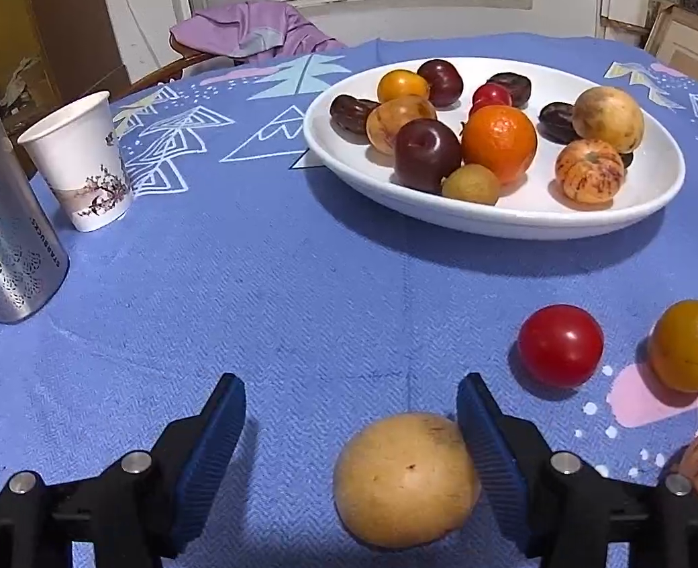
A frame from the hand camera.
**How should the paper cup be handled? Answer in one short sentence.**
Grip it lightly and keep it upright so it isn't crushed or spilled.

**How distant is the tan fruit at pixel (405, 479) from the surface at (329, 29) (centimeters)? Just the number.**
135.0

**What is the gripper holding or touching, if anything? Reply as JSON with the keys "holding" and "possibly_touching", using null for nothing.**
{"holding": null, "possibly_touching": "round tan fruit or potato"}

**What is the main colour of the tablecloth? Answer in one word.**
Blue

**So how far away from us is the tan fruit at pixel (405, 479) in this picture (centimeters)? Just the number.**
9.7

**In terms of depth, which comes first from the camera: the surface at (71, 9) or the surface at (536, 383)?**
surface at (536, 383)

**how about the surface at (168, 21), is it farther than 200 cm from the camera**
No.

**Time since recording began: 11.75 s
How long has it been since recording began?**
11.75 seconds

